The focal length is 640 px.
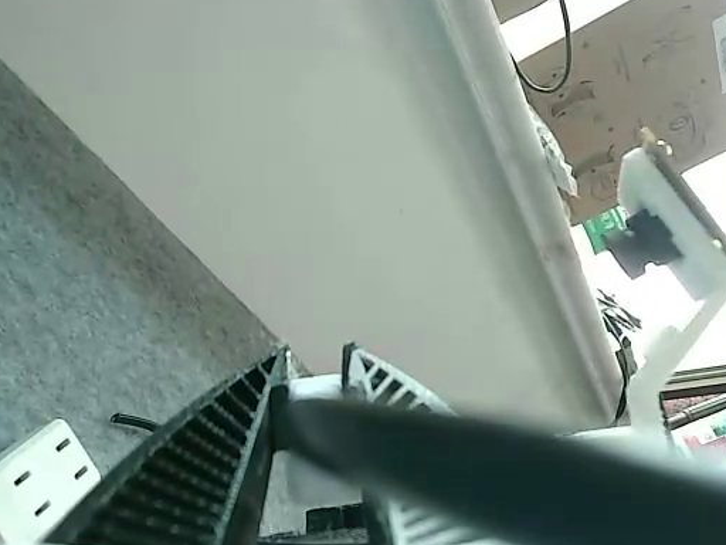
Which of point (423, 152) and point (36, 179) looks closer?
point (36, 179)

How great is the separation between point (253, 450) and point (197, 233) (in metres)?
0.395

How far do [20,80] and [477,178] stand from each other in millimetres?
316

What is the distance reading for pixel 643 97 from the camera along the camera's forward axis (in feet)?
1.694

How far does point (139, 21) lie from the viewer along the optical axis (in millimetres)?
383

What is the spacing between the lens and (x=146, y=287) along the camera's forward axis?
423 mm

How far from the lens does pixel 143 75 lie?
40.2cm

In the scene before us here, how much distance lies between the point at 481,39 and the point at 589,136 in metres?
0.171

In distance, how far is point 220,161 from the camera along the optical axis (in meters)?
0.446

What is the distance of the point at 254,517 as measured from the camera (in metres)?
0.103

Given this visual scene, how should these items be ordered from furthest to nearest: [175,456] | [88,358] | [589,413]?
[589,413], [88,358], [175,456]

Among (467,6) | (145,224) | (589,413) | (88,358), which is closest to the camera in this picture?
(88,358)

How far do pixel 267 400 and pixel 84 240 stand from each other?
308mm

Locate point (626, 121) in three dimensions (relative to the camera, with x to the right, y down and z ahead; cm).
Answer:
(21.0, -12.1, 52.7)

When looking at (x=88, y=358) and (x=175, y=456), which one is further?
(x=88, y=358)

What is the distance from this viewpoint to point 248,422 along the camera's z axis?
11.1 centimetres

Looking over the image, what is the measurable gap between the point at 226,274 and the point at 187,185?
0.087 meters

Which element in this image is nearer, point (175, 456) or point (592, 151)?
point (175, 456)

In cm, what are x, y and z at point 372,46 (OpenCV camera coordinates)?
(0.6, -14.4, 41.1)

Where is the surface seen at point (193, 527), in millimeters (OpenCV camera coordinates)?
(-23, 34, 85)

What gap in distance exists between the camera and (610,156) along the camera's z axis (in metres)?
0.542

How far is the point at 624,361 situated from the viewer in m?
0.640

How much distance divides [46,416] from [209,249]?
234mm
